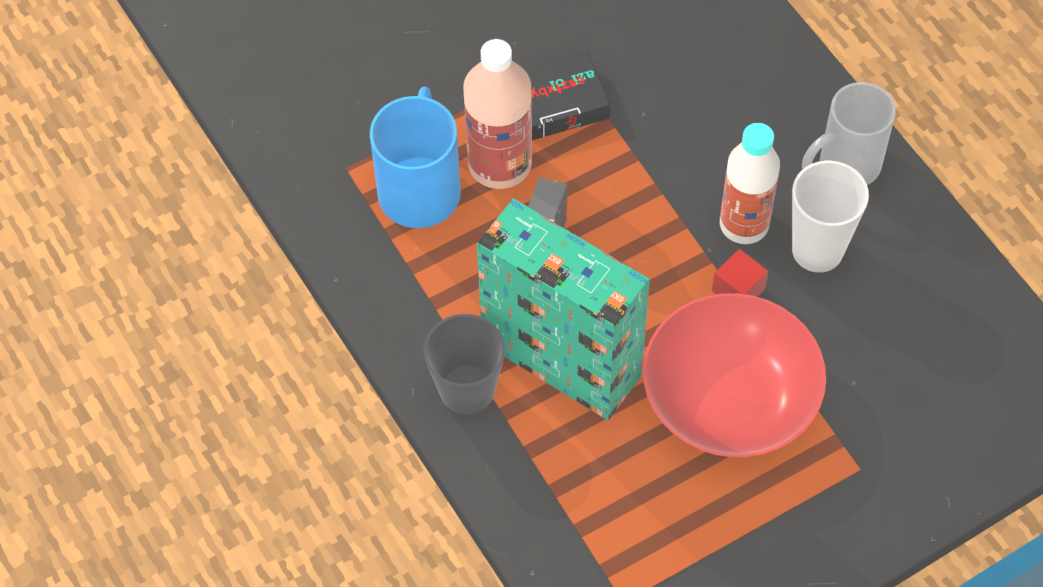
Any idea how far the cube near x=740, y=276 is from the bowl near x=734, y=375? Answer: 0.1 meters or so.
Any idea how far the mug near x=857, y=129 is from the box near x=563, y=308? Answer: 0.5 meters or so.
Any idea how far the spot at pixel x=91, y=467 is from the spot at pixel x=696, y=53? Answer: 1.2 meters or so.
